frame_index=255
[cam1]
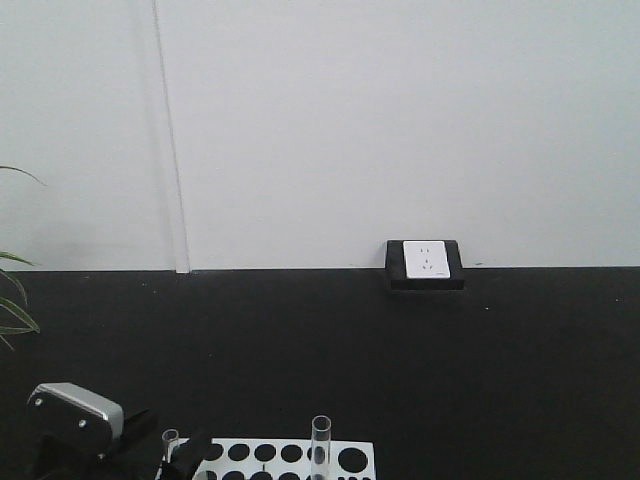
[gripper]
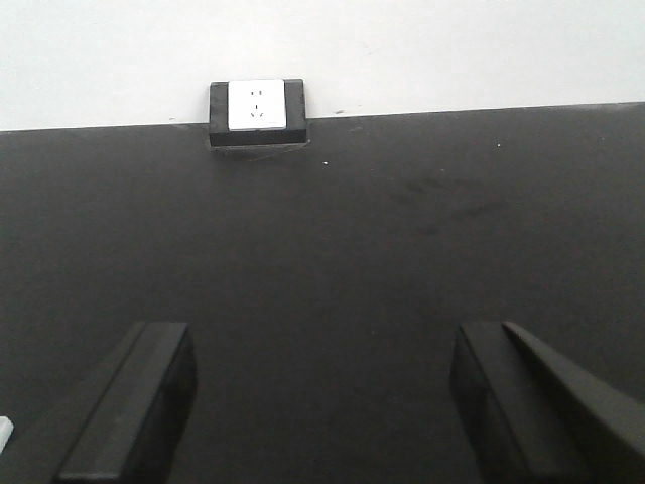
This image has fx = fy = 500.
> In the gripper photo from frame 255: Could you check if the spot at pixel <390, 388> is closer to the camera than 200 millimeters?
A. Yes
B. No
B
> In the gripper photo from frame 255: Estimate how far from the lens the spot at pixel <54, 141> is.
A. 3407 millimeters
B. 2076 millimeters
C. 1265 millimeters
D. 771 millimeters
D
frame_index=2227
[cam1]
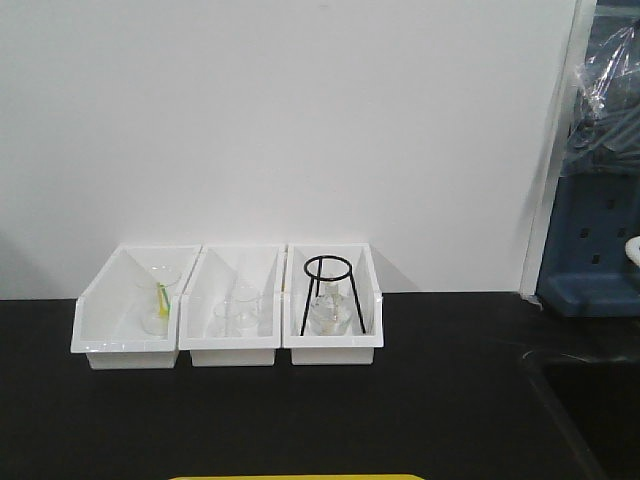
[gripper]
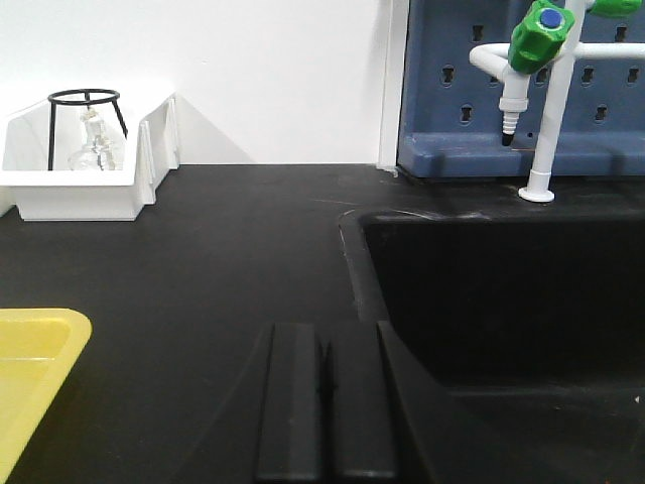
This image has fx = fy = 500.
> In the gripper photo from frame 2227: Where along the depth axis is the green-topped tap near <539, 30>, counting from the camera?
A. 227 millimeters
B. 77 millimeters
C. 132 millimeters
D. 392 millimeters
D
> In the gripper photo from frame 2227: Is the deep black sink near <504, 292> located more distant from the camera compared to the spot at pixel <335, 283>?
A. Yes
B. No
A
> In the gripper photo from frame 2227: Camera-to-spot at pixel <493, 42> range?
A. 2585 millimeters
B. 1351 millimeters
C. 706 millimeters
C
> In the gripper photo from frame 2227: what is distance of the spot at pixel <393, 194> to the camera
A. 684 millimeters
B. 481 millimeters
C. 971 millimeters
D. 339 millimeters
A
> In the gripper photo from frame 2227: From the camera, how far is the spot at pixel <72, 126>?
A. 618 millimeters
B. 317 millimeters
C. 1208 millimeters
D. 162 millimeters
A
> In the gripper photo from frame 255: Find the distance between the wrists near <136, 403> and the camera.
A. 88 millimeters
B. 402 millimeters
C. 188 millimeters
A
